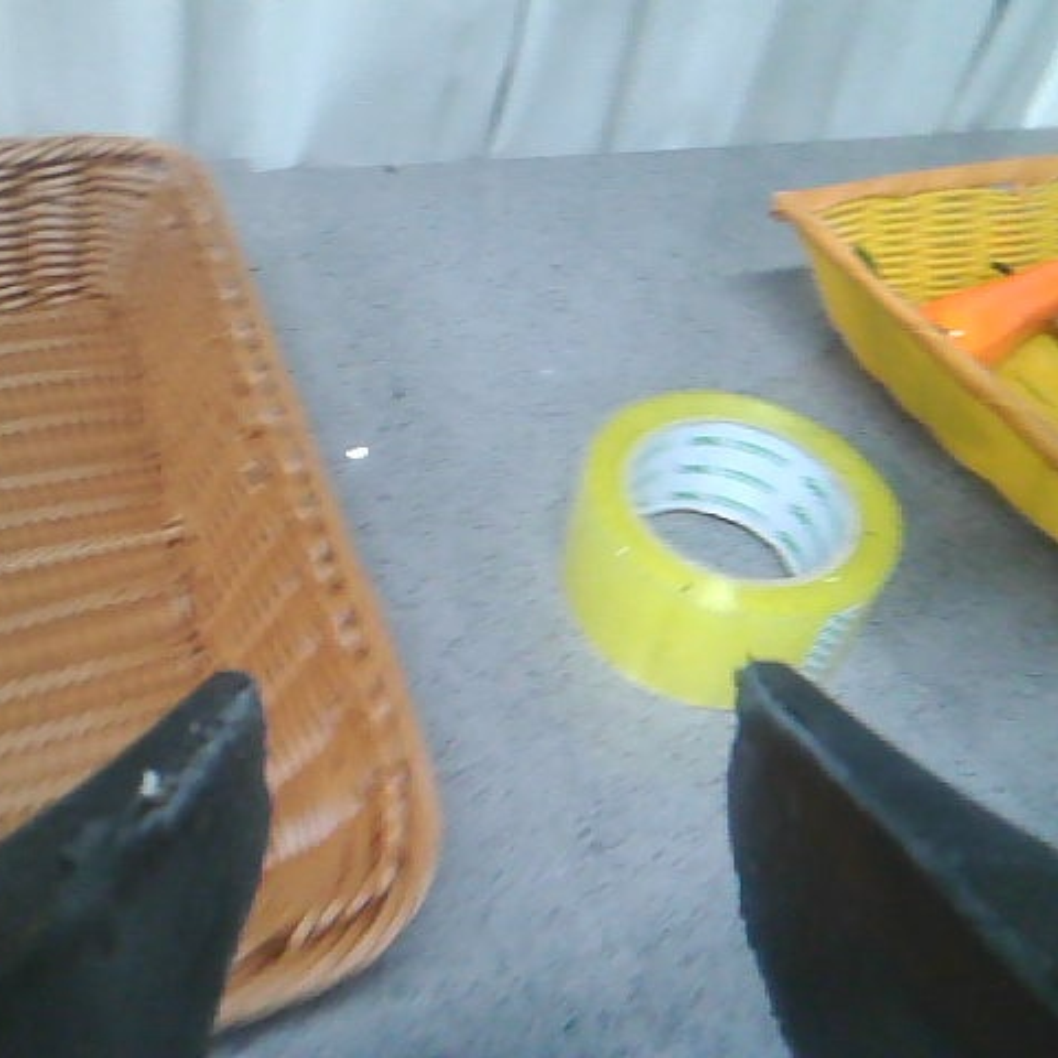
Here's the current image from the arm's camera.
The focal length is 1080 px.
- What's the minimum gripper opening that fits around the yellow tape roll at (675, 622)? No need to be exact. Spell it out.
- Ten centimetres.
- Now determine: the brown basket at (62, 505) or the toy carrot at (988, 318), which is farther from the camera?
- The toy carrot.
